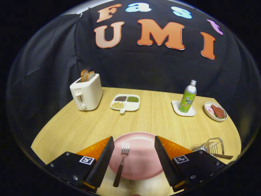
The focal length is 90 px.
Input: Now find how far the pink plate at <142, 163> is from the small white dish at <185, 113>. Measure in inches. Leave out the unit.
Output: 14.1
Input: Give me the direct distance from the cream toaster at <87, 92> to the light wooden table at <154, 120>. Measure in inches. Leave out the unit.
Output: 14.0
Input: the depth at the small white dish at <185, 113>? Measure in inches. Leave out the unit.
Output: 16.0
Input: Who is nearer to the camera, the green bottle at <188, 98> or the pink plate at <142, 163>?
Output: pink plate
Input: How far away does the cream toaster at <87, 92> sit from the point where this was shot? Measure in inches. Leave out the unit.
Output: 15.7
Input: Taking 30 in as the threshold, is the light wooden table at <154, 120> beyond it from the camera?
Output: Nope.
Input: Compute the depth of the fork at <121, 163> in camera coordinates. Measure in inches. Leave out the unit.
Output: 7.8
Input: Point <195, 80> nearer to the lens than point <191, 112>?
Output: Nope.
